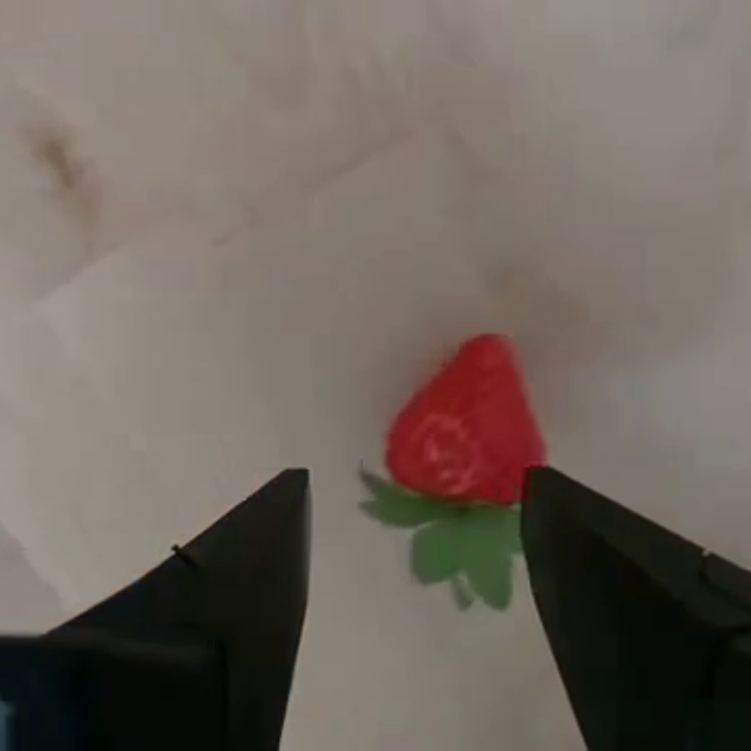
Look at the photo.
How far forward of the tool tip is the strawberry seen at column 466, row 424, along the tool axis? roughly 0.9 inches
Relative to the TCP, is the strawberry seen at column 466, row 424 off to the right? yes
